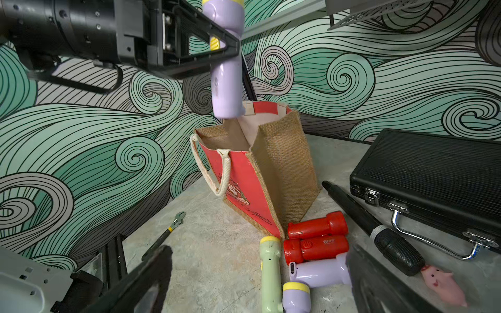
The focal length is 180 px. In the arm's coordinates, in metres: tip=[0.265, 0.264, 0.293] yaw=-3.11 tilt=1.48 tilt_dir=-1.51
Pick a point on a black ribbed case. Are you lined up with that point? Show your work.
Black ribbed case: pixel (437, 174)
Going straight down, the gripper lands: below the picture
Gap right in the picture ~ 0.298 m
Gap up in the picture ~ 0.217 m
Picture right, in the arm's axes = (cos(yaw), sin(yaw)) = (cos(-3.11), sin(-3.11)) = (-1.000, -0.032)
Picture up, in the arm's axes = (-sin(yaw), cos(yaw)) = (0.032, -1.000)
Move = gap right * picture right + gap up * picture up = 0.298 * (-1.000, -0.032) + 0.217 * (0.032, -1.000) = (-0.291, -0.227) m
Target = tip + move = (0.265, 0.264) + (-0.291, -0.227) = (-0.026, 0.037) m
Distance to move = sqrt((-0.291)**2 + (-0.227)**2) = 0.369 m
Lined up (within 0.02 m)? 0.369 >= 0.02, so no
